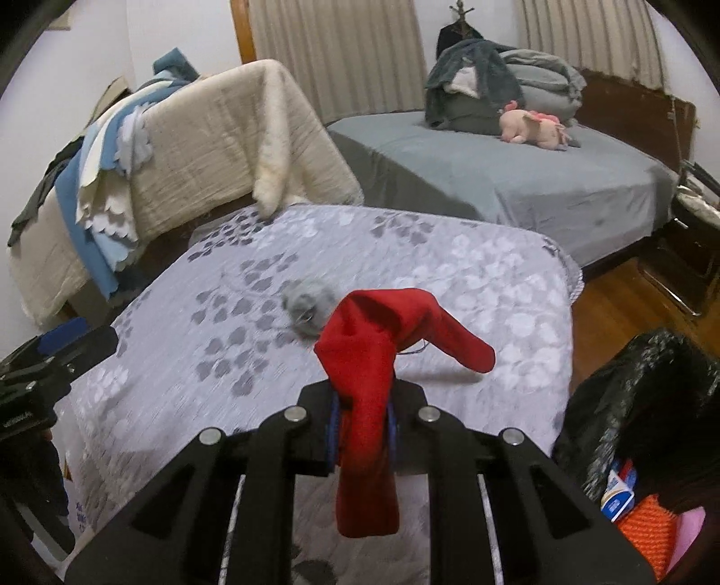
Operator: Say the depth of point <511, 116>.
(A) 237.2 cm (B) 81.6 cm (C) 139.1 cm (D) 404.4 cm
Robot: B
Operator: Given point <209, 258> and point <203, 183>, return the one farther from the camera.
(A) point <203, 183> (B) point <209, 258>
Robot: A
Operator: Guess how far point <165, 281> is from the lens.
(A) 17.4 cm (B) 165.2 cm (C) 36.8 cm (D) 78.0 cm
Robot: C
